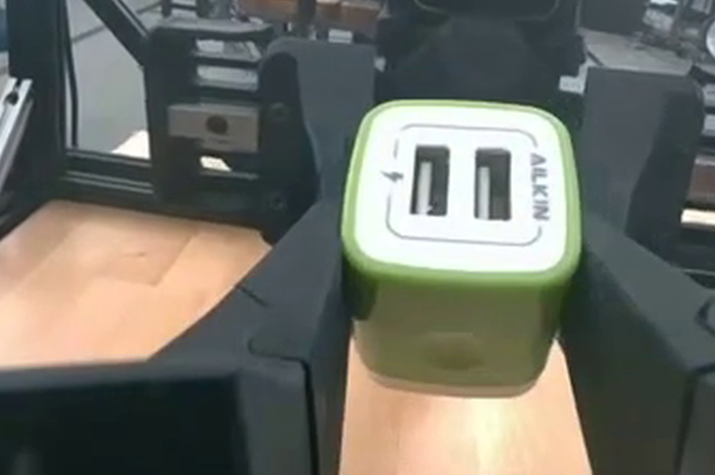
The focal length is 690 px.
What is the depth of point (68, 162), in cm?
64.0
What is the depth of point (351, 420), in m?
0.414
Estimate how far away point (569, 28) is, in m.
0.200
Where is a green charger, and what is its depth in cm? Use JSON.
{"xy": [465, 191], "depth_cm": 9.6}
